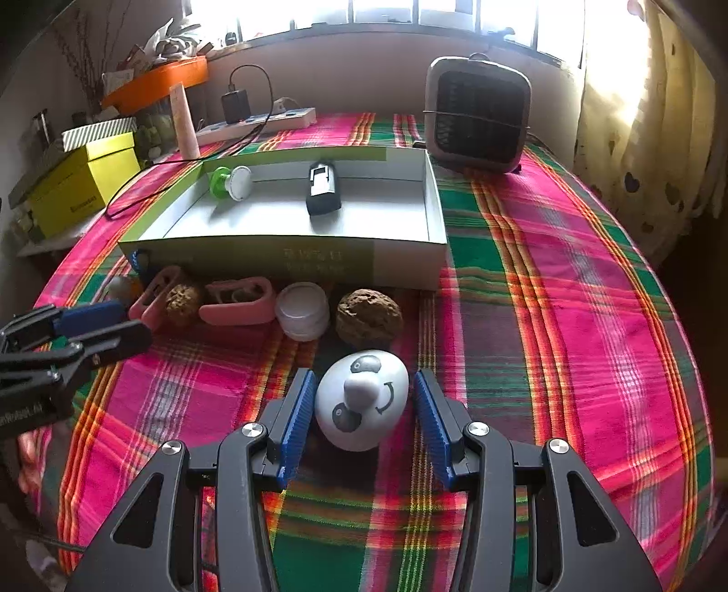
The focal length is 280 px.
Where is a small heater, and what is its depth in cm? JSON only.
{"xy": [476, 99], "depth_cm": 21.4}
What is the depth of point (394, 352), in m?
0.139
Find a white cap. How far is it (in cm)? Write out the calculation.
Position in the image: (301, 305)
Edges: (299, 282), (305, 341)
Size in pixels = sqrt((305 - 299)^2 + (341 - 282)^2) = 59 px
Real size ≈ 3.1 cm
Distance from the camera = focal length * real size / size in pixels = 280 * 3.1 / 59 = 14.7 cm
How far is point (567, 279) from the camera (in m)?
0.167
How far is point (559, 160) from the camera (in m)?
0.360
